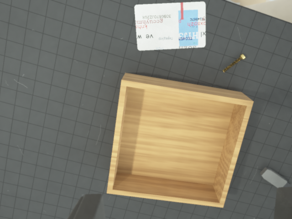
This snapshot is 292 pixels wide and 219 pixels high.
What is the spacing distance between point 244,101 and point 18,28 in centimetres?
28.6

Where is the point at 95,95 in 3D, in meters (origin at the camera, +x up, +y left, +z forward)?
(0.018, 0.066, 0.358)

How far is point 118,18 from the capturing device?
0.33 metres

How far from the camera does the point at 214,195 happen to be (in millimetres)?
366

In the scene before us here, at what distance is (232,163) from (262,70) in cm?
12.8

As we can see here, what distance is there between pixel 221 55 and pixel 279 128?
13.6cm

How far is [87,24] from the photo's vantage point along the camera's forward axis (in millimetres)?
330

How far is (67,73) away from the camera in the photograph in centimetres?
34.9

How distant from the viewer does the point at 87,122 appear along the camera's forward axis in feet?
1.21

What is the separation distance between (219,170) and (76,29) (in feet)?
0.88

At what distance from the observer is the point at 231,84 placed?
0.35m

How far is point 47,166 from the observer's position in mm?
392

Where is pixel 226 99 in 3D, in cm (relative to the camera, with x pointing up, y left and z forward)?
(1.2, -9.4, 30.8)

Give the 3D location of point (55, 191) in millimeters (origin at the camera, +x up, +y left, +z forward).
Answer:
(-122, 133, 405)

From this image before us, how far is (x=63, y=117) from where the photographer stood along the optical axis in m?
0.37

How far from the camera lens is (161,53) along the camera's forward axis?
33.8 cm

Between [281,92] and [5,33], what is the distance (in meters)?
0.36
